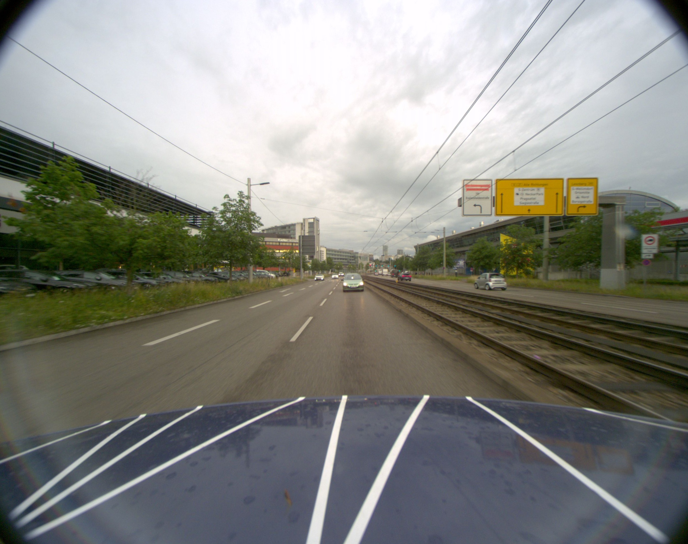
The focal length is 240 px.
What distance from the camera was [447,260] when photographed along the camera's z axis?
58690 mm

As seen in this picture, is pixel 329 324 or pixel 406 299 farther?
pixel 406 299

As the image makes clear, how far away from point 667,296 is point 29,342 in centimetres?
2887

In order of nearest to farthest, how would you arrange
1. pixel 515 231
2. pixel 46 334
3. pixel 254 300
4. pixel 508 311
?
1. pixel 46 334
2. pixel 508 311
3. pixel 254 300
4. pixel 515 231

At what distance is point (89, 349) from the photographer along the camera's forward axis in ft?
19.6

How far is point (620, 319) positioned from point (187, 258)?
18953 millimetres

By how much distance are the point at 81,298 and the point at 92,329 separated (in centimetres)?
351

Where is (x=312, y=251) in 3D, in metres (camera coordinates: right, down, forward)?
(-6.21, -4.44, 46.18)

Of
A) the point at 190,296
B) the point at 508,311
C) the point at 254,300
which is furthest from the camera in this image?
the point at 254,300

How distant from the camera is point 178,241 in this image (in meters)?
11.9

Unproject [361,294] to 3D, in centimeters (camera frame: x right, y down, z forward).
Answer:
(116, 146, 1741)

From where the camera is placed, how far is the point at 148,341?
6.54 meters

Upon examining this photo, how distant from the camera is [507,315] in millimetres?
8833

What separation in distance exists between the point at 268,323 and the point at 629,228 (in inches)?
1142

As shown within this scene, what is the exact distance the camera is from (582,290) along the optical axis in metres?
19.5

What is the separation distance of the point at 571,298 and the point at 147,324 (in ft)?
75.1

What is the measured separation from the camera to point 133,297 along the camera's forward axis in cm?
1024

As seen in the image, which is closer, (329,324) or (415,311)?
(329,324)

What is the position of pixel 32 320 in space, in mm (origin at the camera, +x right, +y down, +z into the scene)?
(-8652, 1253, 6673)

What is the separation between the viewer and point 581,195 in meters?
17.7

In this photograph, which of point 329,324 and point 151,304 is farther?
point 151,304

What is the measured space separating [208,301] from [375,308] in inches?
390

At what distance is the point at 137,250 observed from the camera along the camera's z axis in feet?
32.0
